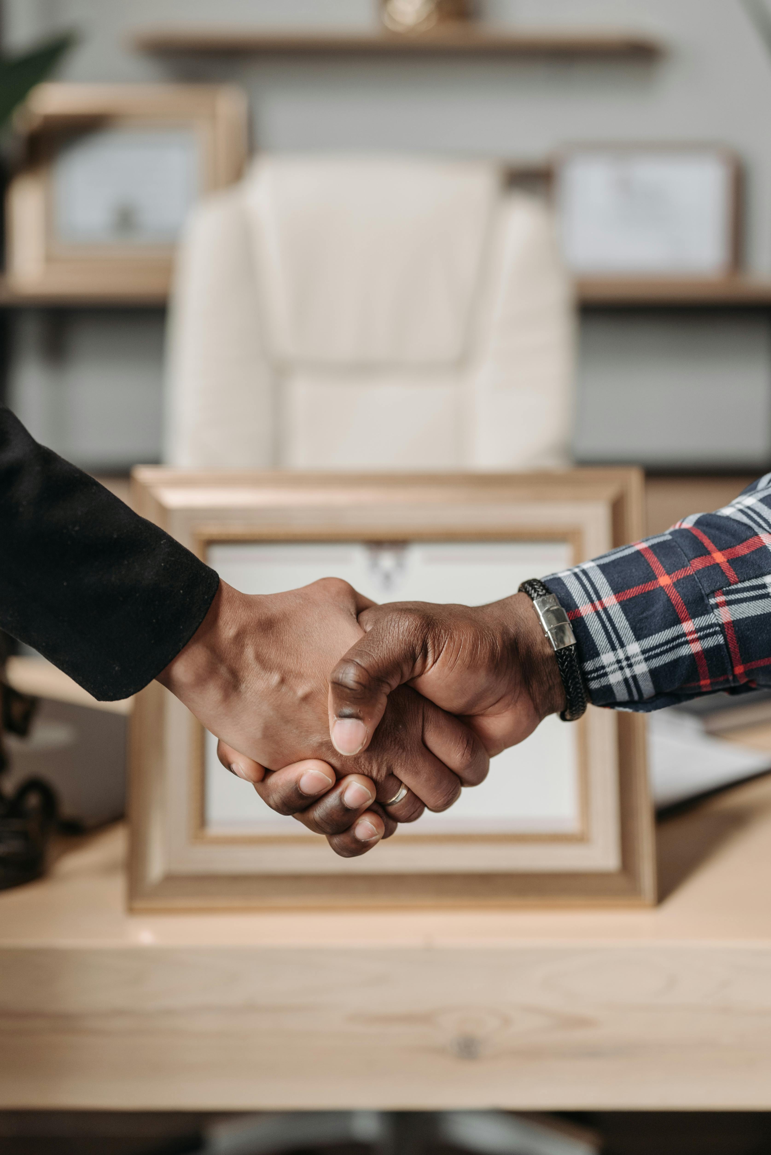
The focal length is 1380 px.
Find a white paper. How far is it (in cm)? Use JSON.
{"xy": [645, 214], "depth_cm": 242.0}
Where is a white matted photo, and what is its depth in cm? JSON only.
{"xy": [395, 556], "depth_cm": 102.6}
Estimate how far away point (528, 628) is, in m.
1.00
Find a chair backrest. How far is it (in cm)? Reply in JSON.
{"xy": [370, 320], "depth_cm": 185.8}
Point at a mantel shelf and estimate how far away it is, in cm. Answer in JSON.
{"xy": [394, 43], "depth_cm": 232.4}
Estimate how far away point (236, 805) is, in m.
0.99
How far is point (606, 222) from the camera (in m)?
2.42
